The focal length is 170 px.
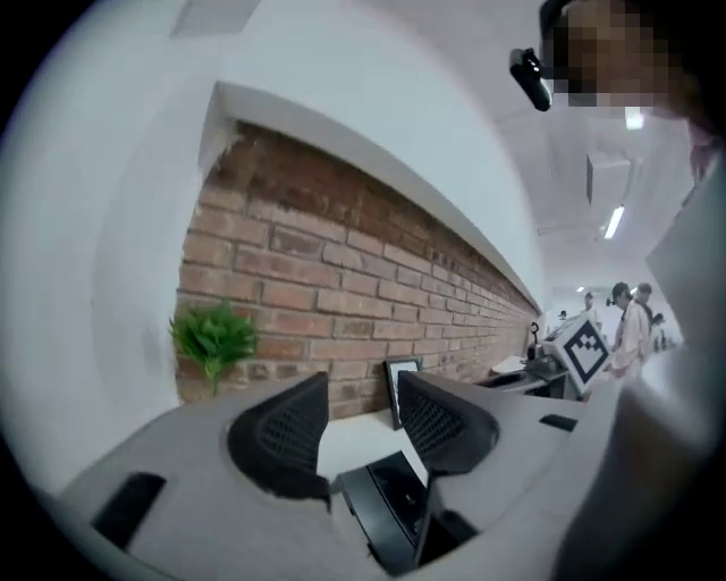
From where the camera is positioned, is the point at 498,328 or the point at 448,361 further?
the point at 498,328

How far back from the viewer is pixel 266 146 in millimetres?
310

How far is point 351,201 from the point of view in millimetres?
439

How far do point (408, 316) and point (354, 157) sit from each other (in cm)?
48.6

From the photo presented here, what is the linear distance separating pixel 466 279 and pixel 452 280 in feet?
0.495

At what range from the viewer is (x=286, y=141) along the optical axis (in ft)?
1.093

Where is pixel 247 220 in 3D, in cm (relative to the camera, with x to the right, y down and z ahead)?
(-24.6, -14.2, 31.0)

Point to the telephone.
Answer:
[390,504]

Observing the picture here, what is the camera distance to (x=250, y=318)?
31.6 centimetres

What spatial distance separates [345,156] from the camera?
349 millimetres

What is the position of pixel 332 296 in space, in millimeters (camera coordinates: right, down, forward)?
(-76, 23, 416)

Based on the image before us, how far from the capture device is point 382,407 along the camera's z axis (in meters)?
0.496

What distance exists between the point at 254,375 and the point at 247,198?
387 mm

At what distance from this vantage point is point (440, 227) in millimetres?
655

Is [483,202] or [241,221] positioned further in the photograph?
[483,202]

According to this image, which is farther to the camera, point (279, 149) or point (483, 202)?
point (483, 202)

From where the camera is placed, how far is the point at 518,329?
1580mm

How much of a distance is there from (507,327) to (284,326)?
174.9cm
